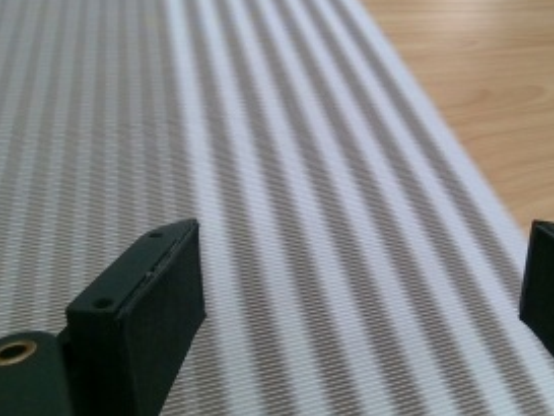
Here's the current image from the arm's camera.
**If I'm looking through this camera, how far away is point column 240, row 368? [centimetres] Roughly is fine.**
16 cm, roughly.

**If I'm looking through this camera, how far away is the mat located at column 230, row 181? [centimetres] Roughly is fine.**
22 cm, roughly.

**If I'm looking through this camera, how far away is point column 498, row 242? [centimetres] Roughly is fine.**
20 cm, roughly.

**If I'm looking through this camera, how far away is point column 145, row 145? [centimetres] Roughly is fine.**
24 cm, roughly.

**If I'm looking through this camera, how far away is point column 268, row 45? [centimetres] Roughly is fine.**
31 cm, roughly.

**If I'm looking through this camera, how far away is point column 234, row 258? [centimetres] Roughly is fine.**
19 cm, roughly.

